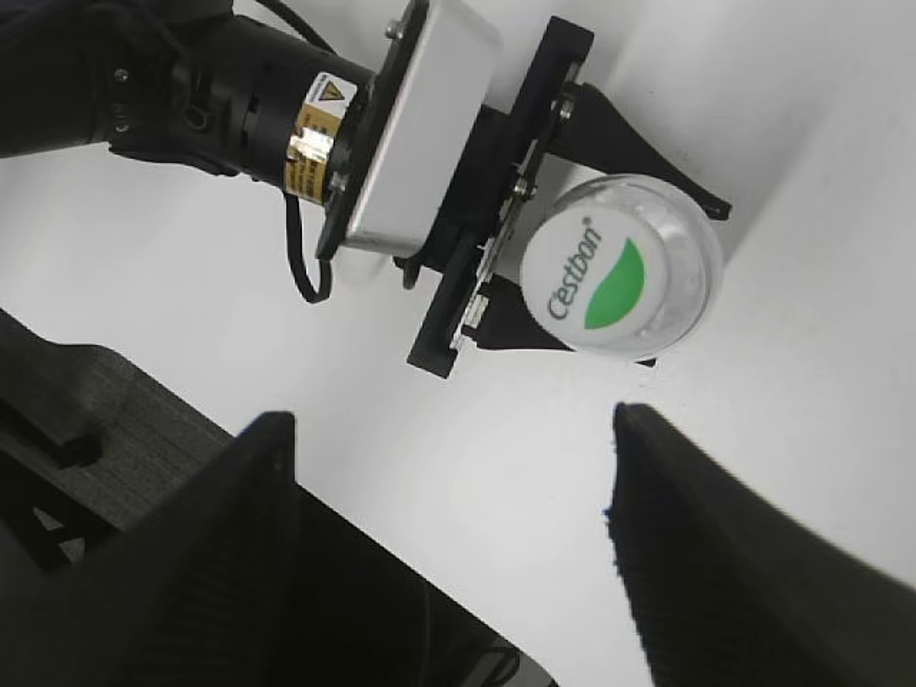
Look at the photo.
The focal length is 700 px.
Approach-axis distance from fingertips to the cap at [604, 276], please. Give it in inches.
About 1.4 in.
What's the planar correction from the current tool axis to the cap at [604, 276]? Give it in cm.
It's 3.2 cm to the right and 2.1 cm up.
